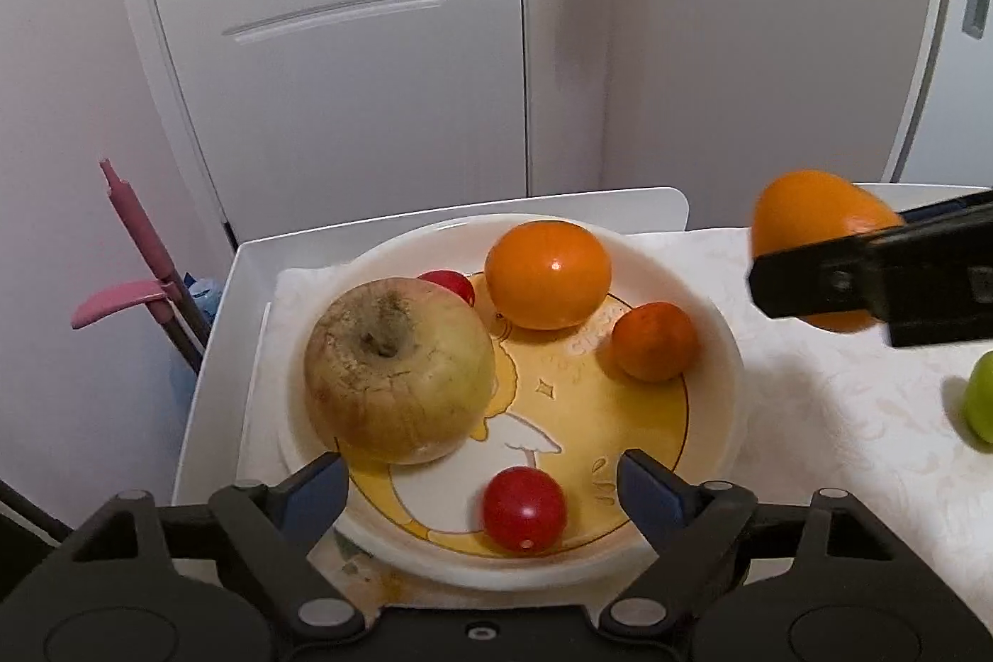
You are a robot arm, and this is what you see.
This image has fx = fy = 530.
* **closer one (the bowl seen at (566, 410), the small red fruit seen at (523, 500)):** small red fruit
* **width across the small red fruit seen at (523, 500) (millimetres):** 29
